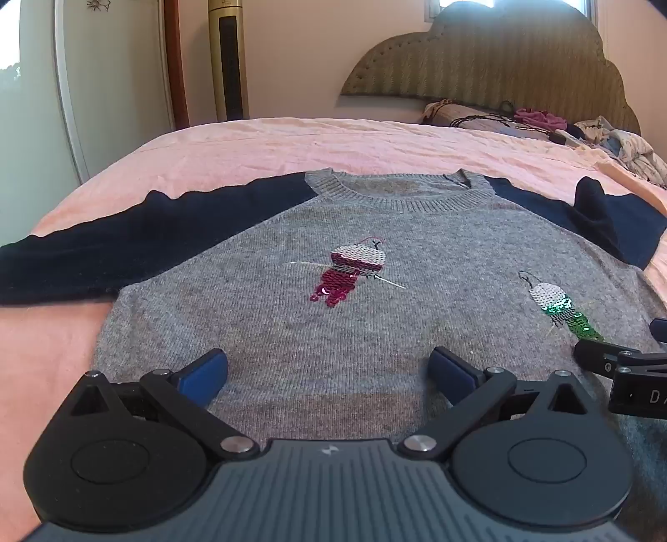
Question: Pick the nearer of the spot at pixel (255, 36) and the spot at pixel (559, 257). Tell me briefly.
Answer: The nearer one is the spot at pixel (559, 257).

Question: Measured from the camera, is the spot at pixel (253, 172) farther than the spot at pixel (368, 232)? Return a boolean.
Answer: true

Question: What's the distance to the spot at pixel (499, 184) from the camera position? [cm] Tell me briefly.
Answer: 32.7 cm.

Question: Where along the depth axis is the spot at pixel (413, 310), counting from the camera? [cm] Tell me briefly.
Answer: I'd say 17.2 cm.

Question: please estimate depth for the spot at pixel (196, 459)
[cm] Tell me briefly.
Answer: Roughly 5.0 cm from the viewpoint.

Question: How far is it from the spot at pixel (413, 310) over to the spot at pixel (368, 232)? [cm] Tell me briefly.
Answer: Straight line: 8.6 cm.

